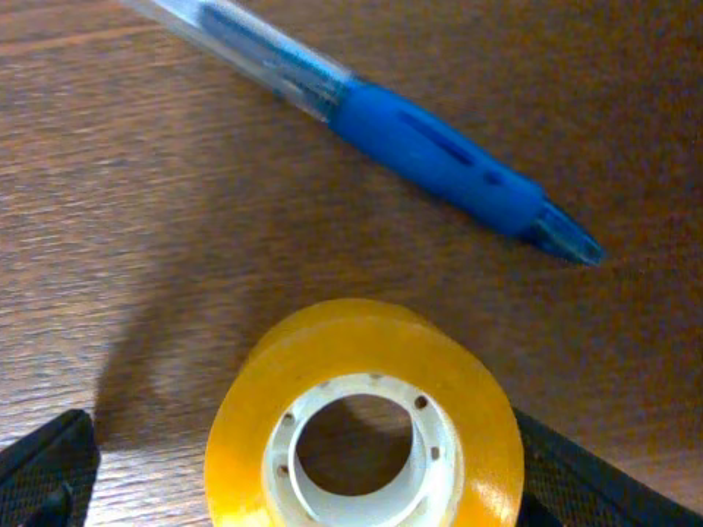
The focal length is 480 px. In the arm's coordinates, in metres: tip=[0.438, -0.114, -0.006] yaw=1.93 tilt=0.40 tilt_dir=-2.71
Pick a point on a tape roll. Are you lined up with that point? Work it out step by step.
Tape roll: at (349, 349)
Going straight down, the gripper lands at: (291, 432)
Error right in the image ≈ 0.010 m
Error up in the image ≈ 0.023 m
Image right, in the arm's axes = (cos(yaw), sin(yaw)) = (cos(1.93), sin(1.93)) = (-0.352, 0.936)
Image up, in the arm's axes = (-sin(yaw), cos(yaw)) = (-0.936, -0.352)
Move = error right * image right + error up * image up = 0.010 * (-0.352, 0.936) + 0.023 * (-0.936, -0.352) = (-0.025, 0.001) m
Target = tip + move = (0.438, -0.114) + (-0.025, 0.001) = (0.413, -0.113) m
Length of the move = sqrt((-0.025)^2 + 0.001^2) = 0.025 m
Lined up (within 0.02 m)? 0.025 >= 0.02, so no
